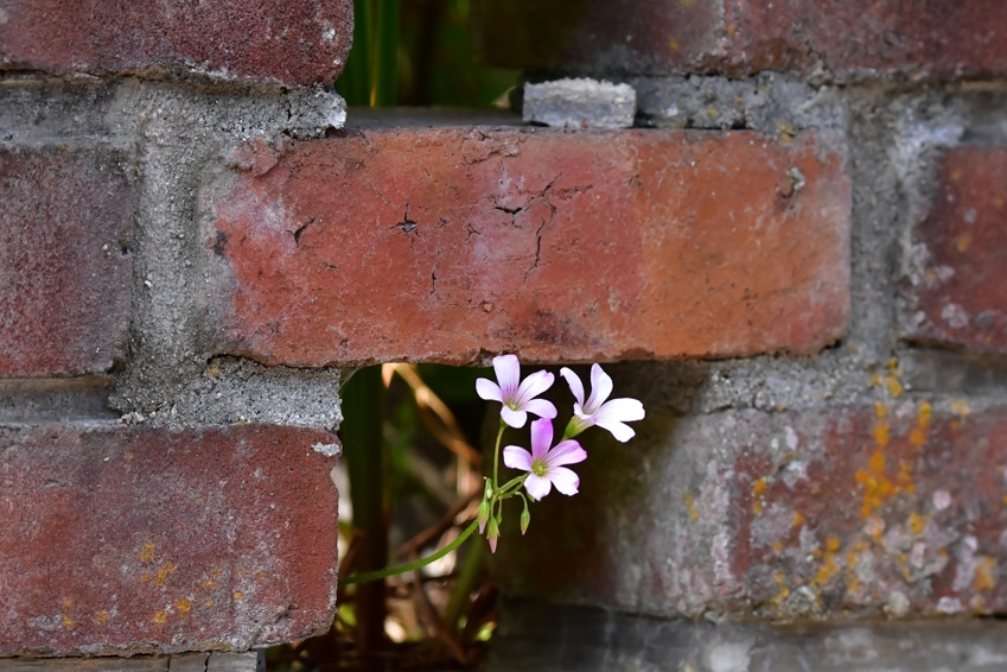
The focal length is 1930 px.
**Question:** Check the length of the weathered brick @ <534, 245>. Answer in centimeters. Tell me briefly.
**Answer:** Approximately 20.3 centimeters.

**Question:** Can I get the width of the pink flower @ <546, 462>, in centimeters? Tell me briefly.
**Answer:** About 2.6 centimeters, judging by the image.

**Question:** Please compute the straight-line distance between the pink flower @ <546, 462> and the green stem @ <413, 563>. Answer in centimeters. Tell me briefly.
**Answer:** Somewhere around 5.5 centimeters.

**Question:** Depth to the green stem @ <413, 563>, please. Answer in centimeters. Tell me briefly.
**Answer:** Somewhere near 62.7 centimeters.

